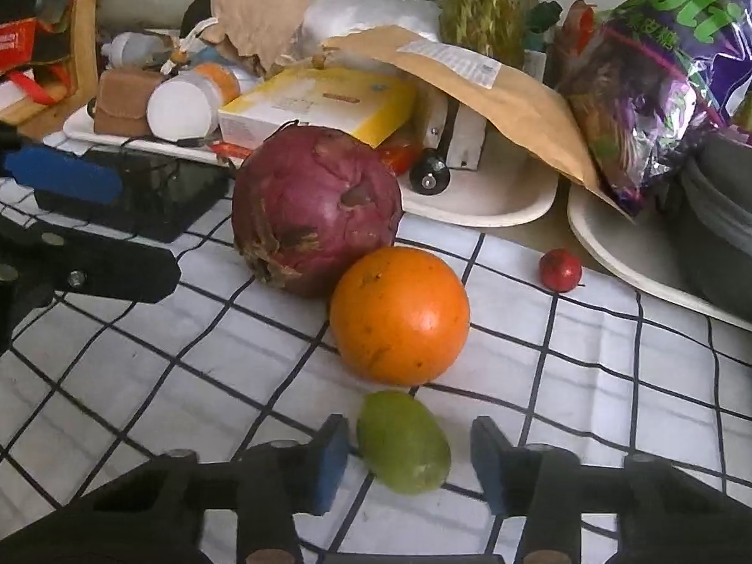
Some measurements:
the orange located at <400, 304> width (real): 5 centimeters
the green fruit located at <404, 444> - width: 3 centimeters
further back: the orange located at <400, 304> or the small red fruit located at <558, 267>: the small red fruit
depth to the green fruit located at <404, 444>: 15 centimeters
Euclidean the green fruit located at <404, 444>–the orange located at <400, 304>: 5 centimeters
